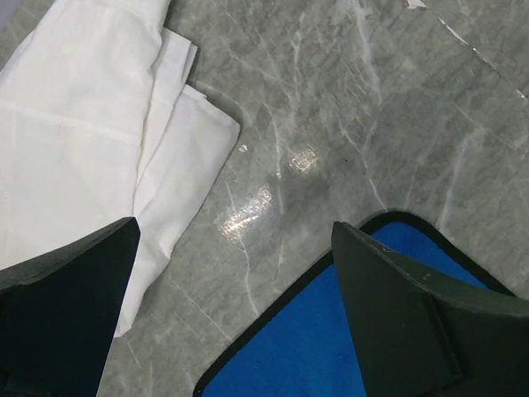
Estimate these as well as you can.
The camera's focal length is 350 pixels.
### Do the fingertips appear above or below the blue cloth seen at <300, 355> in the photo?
Above.

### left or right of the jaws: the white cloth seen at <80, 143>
Left.

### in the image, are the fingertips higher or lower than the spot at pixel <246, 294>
Higher.

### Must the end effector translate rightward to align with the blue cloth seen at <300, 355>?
Yes.

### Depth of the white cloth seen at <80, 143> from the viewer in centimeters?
32.0 centimeters.

